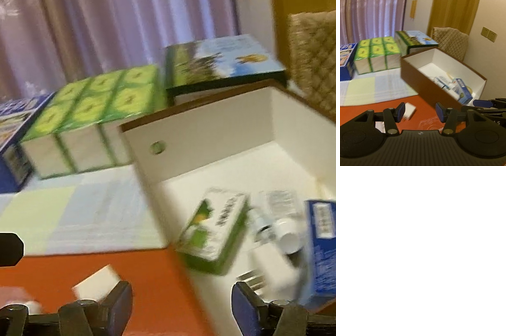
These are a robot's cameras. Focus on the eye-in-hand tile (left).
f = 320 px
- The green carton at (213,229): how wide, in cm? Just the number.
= 6.9
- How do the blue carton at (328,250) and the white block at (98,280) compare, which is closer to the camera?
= blue carton
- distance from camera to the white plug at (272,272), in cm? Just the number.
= 29.2
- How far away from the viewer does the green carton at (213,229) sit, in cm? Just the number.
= 36.8
